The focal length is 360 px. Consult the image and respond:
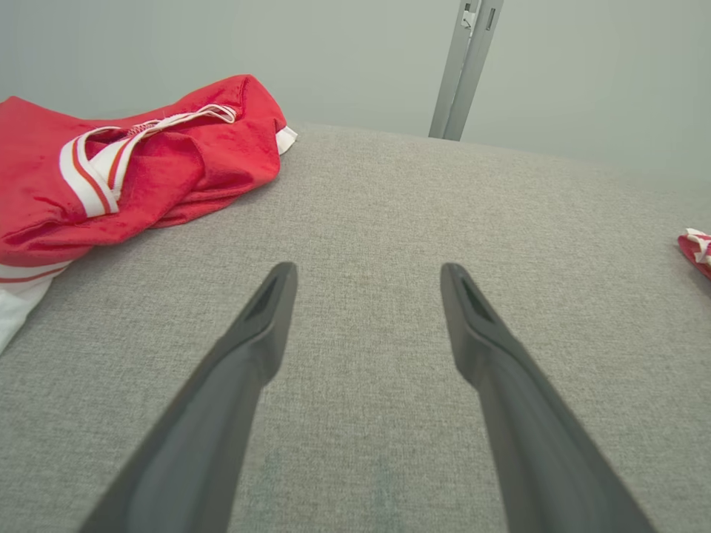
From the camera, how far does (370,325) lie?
0.687 feet

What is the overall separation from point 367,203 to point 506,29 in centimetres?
58.0

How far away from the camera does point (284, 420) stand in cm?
16.9

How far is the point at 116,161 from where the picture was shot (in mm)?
219

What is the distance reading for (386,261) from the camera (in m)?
0.25

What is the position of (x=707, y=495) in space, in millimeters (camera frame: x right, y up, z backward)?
(171, -112, -168)

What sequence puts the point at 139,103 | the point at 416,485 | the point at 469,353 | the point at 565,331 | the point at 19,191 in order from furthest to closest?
the point at 139,103 → the point at 565,331 → the point at 19,191 → the point at 416,485 → the point at 469,353

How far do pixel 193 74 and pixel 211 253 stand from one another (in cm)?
63.1

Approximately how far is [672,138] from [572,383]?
874 mm

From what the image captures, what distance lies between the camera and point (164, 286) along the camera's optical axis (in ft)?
0.69

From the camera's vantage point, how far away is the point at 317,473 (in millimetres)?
157

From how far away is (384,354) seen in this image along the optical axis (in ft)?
0.65

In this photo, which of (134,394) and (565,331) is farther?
(565,331)

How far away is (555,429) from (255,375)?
0.190 feet

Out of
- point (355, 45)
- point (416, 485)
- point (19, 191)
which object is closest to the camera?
point (416, 485)

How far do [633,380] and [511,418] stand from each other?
0.19 meters

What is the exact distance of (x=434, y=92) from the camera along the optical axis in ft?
2.33

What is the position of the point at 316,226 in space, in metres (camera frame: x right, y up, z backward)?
(-0.029, 0.030, -0.266)

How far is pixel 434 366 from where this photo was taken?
0.20 metres

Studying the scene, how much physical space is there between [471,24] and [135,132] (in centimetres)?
62.8

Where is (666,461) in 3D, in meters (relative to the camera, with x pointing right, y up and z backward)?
(0.156, -0.098, -0.176)

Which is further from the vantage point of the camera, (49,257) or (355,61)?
(355,61)

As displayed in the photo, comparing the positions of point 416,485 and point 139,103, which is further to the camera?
point 139,103
